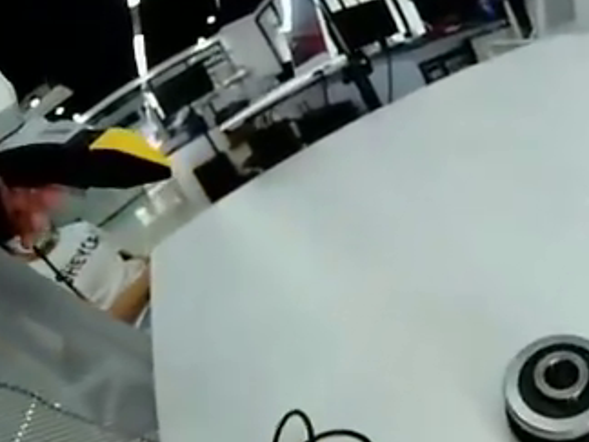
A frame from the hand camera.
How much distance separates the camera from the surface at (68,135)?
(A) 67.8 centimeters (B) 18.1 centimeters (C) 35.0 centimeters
B
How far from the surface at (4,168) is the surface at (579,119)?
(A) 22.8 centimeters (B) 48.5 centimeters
B
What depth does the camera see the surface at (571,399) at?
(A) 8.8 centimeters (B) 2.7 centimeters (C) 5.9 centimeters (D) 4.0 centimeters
A
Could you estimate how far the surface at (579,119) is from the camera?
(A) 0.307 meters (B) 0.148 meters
A
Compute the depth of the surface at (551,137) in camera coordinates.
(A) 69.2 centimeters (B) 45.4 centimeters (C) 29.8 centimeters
C
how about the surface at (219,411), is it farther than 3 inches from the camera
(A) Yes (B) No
A
